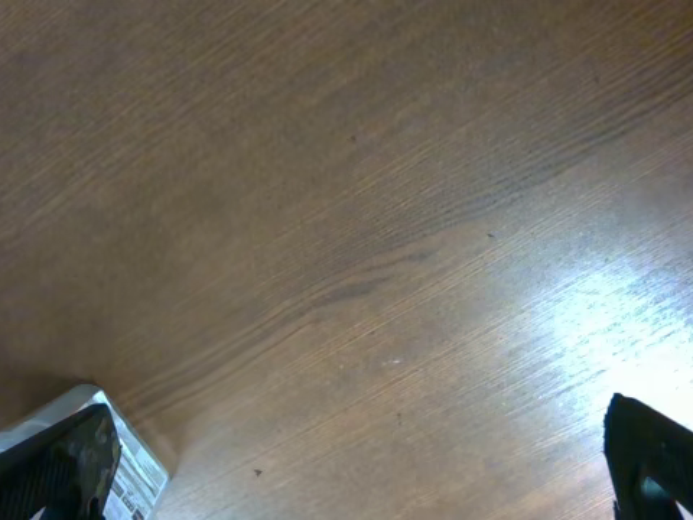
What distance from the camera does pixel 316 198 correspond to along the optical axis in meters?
0.334

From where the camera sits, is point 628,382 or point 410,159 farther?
point 628,382

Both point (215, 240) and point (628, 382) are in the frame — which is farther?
point (628, 382)

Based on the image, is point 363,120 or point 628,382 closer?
point 363,120

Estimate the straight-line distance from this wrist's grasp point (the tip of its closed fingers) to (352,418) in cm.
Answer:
29.1

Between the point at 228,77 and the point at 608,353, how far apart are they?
346 millimetres

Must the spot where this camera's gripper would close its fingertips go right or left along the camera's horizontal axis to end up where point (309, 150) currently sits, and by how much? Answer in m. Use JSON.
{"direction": "left", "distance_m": 0.025}

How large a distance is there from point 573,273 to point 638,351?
0.084m

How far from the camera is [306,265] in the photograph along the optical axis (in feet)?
1.130

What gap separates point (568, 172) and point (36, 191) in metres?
0.380

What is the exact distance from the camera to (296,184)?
332 millimetres

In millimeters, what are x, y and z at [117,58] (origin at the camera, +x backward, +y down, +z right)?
(-315, -137, -156)

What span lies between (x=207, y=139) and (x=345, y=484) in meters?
0.292

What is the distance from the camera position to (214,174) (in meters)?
0.331

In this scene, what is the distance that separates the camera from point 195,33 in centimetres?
31.2

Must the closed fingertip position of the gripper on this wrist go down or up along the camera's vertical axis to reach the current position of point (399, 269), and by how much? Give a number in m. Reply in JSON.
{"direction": "up", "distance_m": 0.028}

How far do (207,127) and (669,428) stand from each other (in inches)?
12.32

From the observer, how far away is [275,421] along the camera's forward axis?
37.2 cm

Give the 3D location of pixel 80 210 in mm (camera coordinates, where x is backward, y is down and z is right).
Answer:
(-336, -36, -193)

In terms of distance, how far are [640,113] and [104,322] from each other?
0.416 m

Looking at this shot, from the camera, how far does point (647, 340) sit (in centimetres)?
35.7

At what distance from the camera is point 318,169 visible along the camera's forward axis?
0.330 meters

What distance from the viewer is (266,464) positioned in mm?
380

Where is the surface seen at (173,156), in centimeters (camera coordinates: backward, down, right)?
(-32.8, -7.3, -12.2)

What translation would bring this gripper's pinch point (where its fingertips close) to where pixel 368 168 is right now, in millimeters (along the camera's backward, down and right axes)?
(-235, -99, 17)
